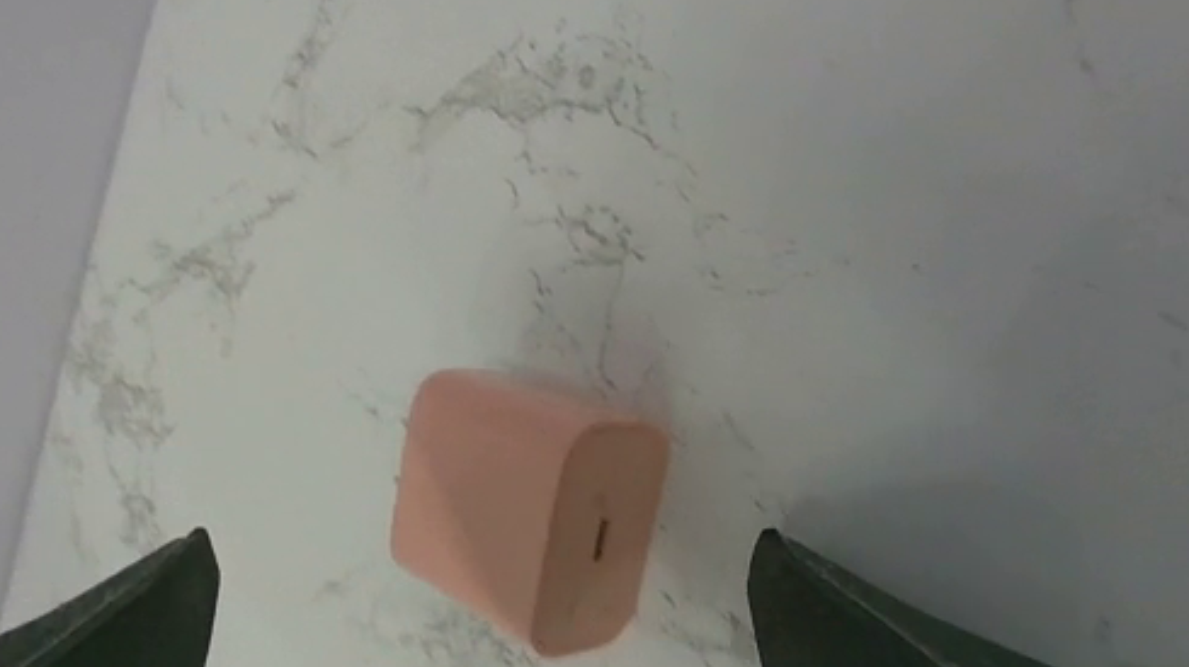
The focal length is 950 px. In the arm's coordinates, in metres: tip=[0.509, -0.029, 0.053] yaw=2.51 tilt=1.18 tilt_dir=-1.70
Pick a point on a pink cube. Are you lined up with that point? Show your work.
Pink cube: at (527, 505)
Spot straight below the gripper: (553, 557)
Offset right in the picture ≈ -0.003 m
Offset up in the picture ≈ 0.009 m
Picture right, in the arm's axes = (cos(yaw), sin(yaw)) = (cos(2.51), sin(2.51)) = (-0.807, 0.590)
Picture up, in the arm's axes = (-sin(yaw), cos(yaw)) = (-0.590, -0.807)
Move = offset right × picture right + offset up × picture up = -0.003 × (-0.807, 0.590) + 0.009 × (-0.590, -0.807) = (-0.003, -0.009) m
New position = tip + move = (0.509, -0.029) + (-0.003, -0.009) = (0.506, -0.038) m
Distance to move = √((-0.003)² + (-0.009)²) = 0.009 m
Lined up (within 0.02 m)? 0.009 < 0.02, so yes
